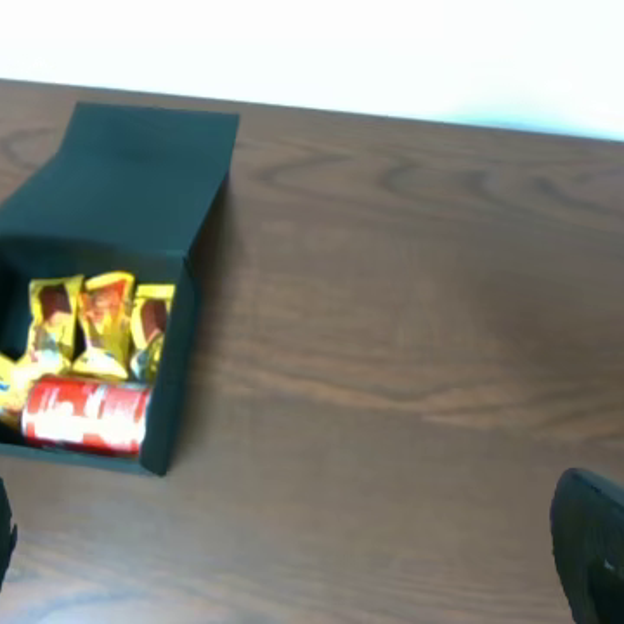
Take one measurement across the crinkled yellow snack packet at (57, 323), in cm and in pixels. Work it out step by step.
Actual size ≈ 4.1 cm
Edge pixels: (32, 321), (75, 326)
Size in pixels = √((75 - 32)² + (326 - 321)²) = 43 px
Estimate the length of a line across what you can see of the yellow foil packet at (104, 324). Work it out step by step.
Actual size ≈ 4.2 cm
Edge pixels: (81, 323), (128, 326)
Size in pixels = √((128 - 81)² + (326 - 323)²) = 47 px
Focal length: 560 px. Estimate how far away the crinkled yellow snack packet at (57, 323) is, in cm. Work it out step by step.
Distance = focal length · actual size / size in pixels = 560 · 4.1 / 43 = 53.4 cm
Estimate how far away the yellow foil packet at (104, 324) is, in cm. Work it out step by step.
Distance = focal length · actual size / size in pixels = 560 · 4.2 / 47 = 50.0 cm
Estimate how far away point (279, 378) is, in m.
0.526
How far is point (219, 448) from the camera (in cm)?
50.2
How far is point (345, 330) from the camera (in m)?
0.544
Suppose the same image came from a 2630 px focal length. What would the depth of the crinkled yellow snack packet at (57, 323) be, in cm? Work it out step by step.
Distance = focal length · actual size / size in pixels = 2630 · 4.1 / 43 = 250.8 cm
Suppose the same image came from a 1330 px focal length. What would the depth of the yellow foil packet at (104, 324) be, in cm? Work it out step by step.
Distance = focal length · actual size / size in pixels = 1330 · 4.2 / 47 = 118.9 cm
